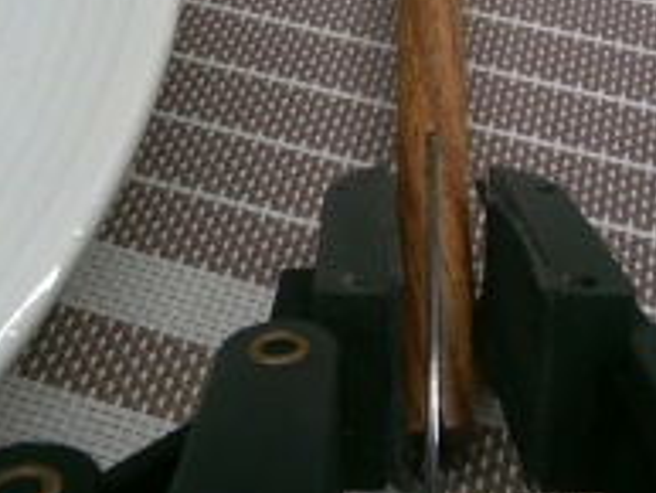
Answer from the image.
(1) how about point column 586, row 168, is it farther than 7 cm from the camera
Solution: yes
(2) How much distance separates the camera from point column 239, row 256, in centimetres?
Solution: approx. 11.3 cm
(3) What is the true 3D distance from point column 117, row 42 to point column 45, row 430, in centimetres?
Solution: approx. 5.2 cm
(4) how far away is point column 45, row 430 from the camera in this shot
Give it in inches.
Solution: approx. 4.1 in
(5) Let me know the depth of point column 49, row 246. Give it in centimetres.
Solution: approx. 7.8 cm
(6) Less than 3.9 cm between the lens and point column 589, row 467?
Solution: no
